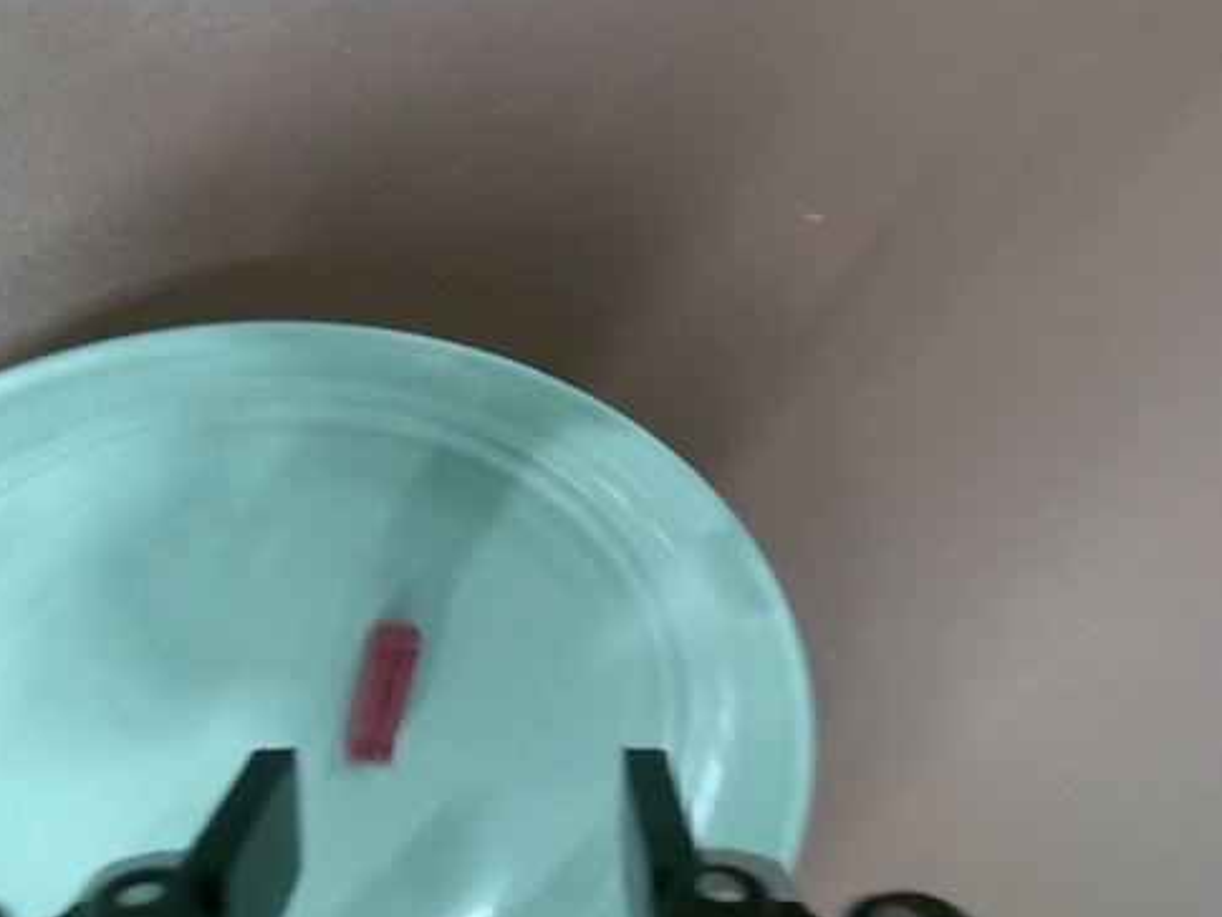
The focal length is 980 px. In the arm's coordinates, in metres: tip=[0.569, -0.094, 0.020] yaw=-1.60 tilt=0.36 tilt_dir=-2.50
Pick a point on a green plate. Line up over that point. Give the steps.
Green plate: pixel (11, 637)
Spot straight below the gripper: (437, 714)
Error right in the picture ≈ -0.070 m
Error up in the picture ≈ 0.029 m
Picture right, in the arm's axes = (cos(yaw), sin(yaw)) = (cos(-1.60), sin(-1.60)) = (-0.029, -1.000)
Picture up, in the arm's axes = (-sin(yaw), cos(yaw)) = (1.000, -0.029)
Move = error right × picture right + error up × picture up = -0.070 × (-0.029, -1.000) + 0.029 × (1.000, -0.029) = (0.031, 0.069) m
Target = tip + move = (0.569, -0.094) + (0.031, 0.069) = (0.600, -0.025) m
Length of the move = √(0.031² + 0.069²) = 0.076 m
Lined up to begin with (within 0.02 m)? 0.076 ≥ 0.02, so no
